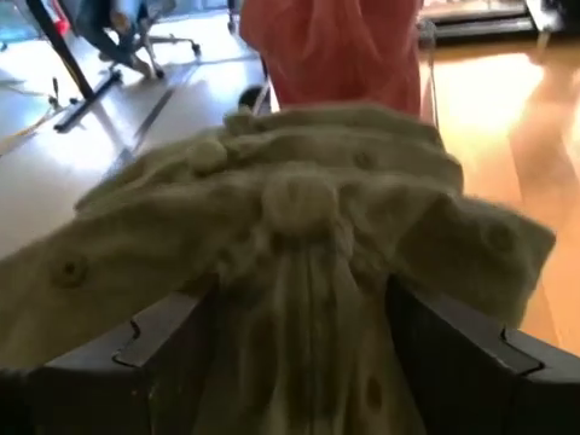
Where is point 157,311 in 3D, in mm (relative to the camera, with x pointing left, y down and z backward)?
(27, 19, -77)

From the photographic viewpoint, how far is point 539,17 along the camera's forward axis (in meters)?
0.544

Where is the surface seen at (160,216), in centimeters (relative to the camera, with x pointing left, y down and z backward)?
(4.0, 0.0, -11.7)

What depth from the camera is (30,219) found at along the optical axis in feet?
6.227

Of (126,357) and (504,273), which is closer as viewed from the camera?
(126,357)

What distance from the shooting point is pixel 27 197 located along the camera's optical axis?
2024mm

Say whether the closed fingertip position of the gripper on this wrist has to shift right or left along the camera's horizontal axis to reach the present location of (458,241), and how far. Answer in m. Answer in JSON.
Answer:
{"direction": "right", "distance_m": 0.045}

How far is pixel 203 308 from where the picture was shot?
0.086 metres

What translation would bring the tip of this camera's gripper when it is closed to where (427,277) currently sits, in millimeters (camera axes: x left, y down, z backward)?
(-36, -2, -8)

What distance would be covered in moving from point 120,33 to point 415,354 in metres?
2.901

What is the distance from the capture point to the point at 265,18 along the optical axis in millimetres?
375

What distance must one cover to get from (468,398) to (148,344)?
0.056 metres

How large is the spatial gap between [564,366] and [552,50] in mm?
606

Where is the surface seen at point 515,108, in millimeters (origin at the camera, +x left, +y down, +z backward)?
(-256, -124, -457)

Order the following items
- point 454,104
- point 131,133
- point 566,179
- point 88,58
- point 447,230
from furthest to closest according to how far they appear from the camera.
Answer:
point 88,58, point 131,133, point 454,104, point 566,179, point 447,230

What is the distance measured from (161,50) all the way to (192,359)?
3493 mm

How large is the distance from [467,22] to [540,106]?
218 millimetres

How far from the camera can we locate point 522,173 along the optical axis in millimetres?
386

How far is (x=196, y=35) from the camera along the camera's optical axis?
3.180 m

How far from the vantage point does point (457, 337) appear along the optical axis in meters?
0.072

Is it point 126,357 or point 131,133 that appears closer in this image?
point 126,357

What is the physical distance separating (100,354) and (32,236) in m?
2.130

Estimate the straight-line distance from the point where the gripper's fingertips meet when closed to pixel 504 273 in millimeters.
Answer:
59

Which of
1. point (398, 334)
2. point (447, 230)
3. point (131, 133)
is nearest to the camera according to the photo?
point (398, 334)

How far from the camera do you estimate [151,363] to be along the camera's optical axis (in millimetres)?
59

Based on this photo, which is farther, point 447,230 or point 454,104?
point 454,104

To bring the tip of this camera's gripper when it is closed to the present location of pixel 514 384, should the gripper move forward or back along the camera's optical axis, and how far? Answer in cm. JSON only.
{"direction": "back", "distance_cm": 5.2}
